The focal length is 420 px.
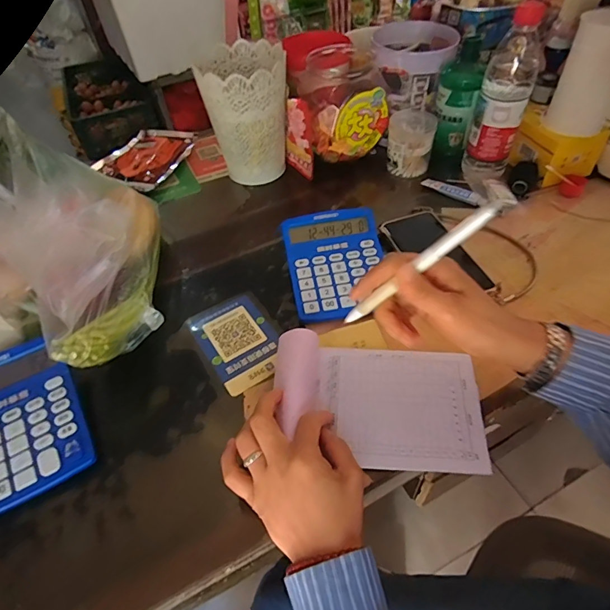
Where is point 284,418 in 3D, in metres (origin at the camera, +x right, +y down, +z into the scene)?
(-0.019, 0.103, 0.381)

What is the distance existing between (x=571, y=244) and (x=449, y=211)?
0.523 ft

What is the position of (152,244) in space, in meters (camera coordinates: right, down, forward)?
(-0.187, -0.074, 0.518)

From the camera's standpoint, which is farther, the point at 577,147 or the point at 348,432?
the point at 577,147

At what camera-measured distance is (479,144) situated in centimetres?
61.2

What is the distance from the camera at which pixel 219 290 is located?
21.16 inches

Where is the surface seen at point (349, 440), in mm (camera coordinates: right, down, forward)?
(41, 126, 391)

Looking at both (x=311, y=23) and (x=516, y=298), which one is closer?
(x=516, y=298)

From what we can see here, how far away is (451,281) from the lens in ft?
1.058

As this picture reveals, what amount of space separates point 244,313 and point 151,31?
59.57 inches

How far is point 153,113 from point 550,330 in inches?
72.76

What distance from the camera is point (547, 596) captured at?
0.514m

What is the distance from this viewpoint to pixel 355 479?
338 millimetres

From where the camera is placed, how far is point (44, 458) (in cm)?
38.8

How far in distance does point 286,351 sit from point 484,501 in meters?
0.896

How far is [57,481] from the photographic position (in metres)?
0.379

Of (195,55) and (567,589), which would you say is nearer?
(567,589)

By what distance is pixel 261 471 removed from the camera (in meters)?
0.341

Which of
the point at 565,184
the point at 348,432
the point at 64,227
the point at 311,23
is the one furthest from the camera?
the point at 311,23

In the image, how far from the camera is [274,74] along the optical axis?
1.866 feet

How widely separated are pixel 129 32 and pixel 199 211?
1.305 m

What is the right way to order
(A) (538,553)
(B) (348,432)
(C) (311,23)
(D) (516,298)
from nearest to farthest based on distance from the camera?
(B) (348,432), (D) (516,298), (A) (538,553), (C) (311,23)
